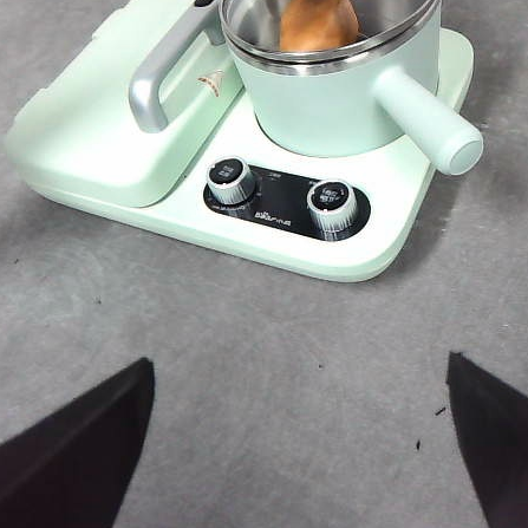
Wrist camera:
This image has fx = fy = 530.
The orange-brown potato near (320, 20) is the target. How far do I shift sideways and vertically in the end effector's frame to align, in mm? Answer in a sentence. The sideways and vertical offset from the gripper's axis to the orange-brown potato near (320, 20) is 14 mm right and 84 mm up.
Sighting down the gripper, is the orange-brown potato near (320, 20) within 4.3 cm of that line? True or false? false
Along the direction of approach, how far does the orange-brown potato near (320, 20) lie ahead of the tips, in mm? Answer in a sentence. The orange-brown potato near (320, 20) lies ahead of the gripper tips, along the gripper axis, by 297 mm.
